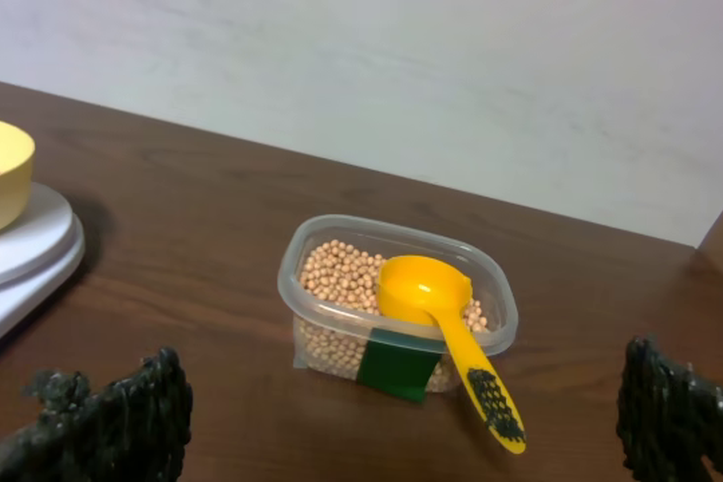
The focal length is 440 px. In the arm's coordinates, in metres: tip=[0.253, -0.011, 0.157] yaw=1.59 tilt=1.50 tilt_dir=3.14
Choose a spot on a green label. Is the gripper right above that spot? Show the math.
Green label: pixel (400, 367)
Going straight down, the gripper lands: below the picture
Error right in the picture ≈ 0.032 m
Error up in the picture ≈ 0.136 m
Picture right, in the arm's axes = (cos(yaw), sin(yaw)) = (cos(1.59), sin(1.59)) = (-0.019, 1.000)
Picture up, in the arm's axes = (-sin(yaw), cos(yaw)) = (-1.000, -0.019)
Move = error right * picture right + error up * picture up = 0.032 * (-0.019, 1.000) + 0.136 * (-1.000, -0.019) = (-0.137, 0.029) m
Target = tip + move = (0.253, -0.011) + (-0.137, 0.029) = (0.116, 0.018) m
Length of the move = sqrt((-0.137)^2 + 0.029^2) = 0.140 m
Lined up (within 0.02 m)? 0.140 >= 0.02, so no
